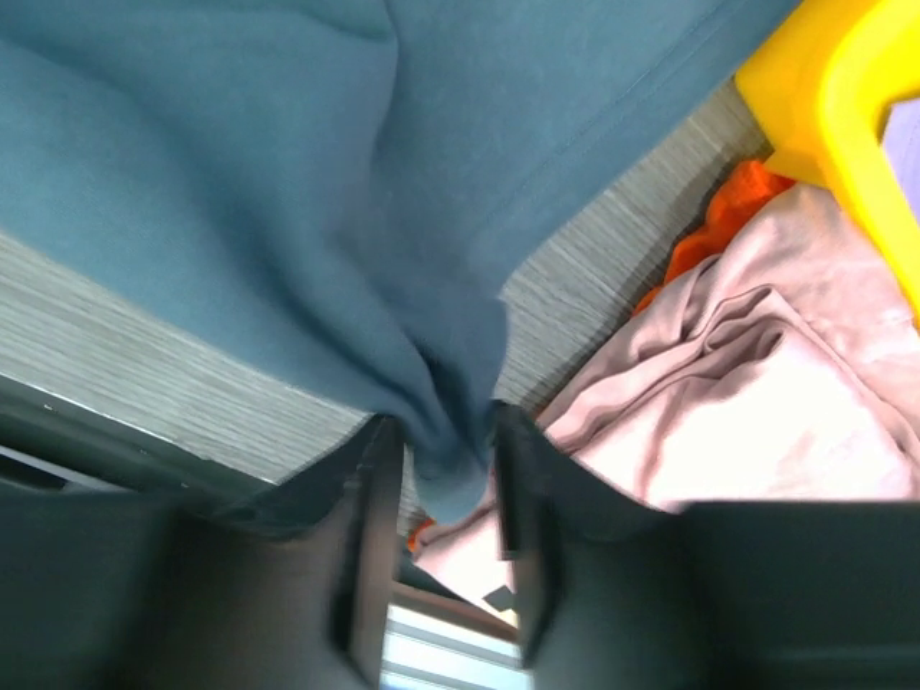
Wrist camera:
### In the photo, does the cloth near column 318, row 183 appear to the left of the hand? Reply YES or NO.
YES

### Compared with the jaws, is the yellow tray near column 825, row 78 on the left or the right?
Right

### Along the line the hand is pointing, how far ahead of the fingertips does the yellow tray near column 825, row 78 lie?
About 6.9 centimeters

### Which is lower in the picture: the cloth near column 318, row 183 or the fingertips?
The fingertips

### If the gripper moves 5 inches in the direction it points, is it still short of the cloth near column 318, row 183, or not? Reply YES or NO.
NO

